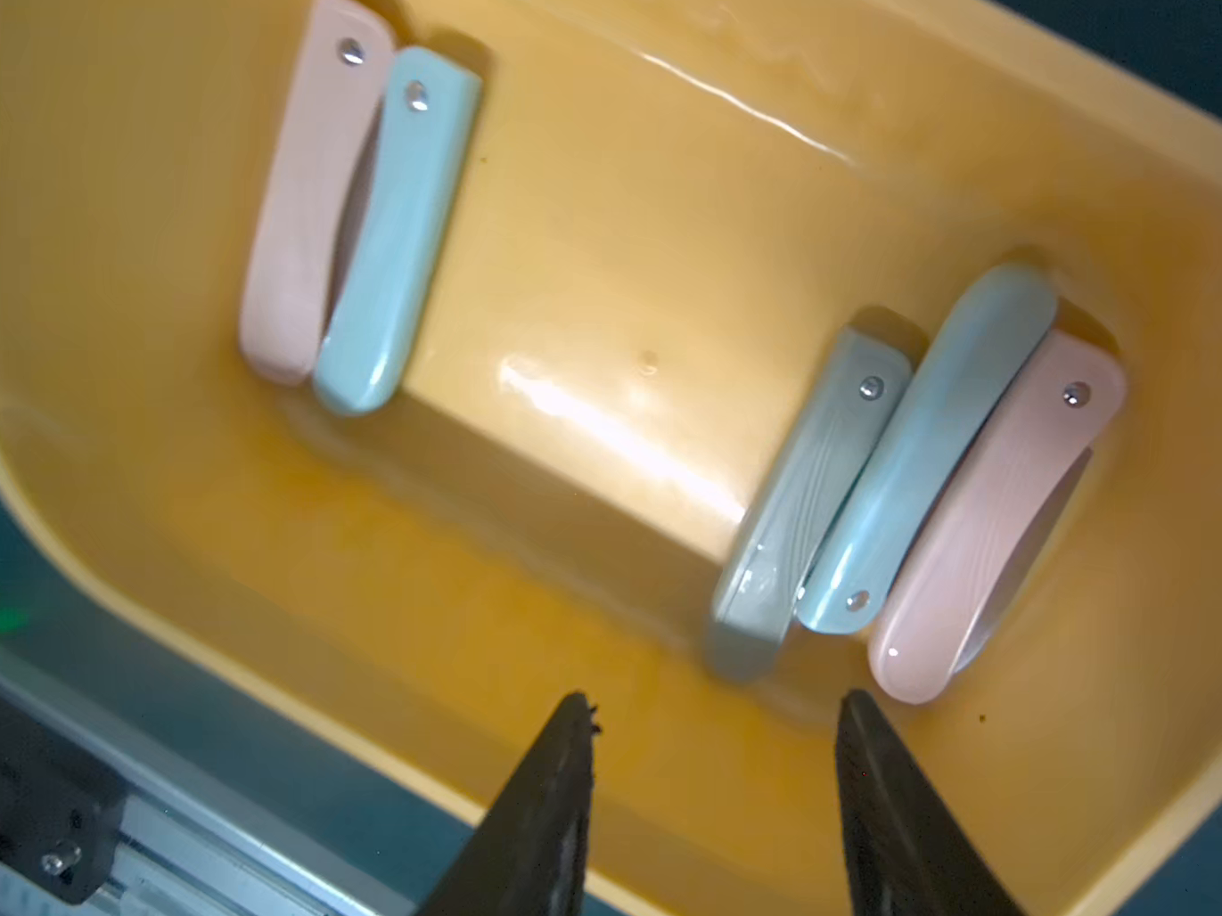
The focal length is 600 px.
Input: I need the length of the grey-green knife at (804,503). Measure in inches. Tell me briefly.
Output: Looks like 3.9 inches.
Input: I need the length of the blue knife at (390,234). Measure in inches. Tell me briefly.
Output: Looks like 3.7 inches.
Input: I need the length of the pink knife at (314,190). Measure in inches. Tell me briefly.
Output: Looks like 3.9 inches.
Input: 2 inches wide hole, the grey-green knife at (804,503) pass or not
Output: yep
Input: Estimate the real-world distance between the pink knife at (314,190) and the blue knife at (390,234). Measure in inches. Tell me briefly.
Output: Around 0.9 inches, point to point.
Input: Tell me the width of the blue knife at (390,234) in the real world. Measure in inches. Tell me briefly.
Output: Roughly 0.9 inches.
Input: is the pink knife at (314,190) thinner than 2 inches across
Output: yep
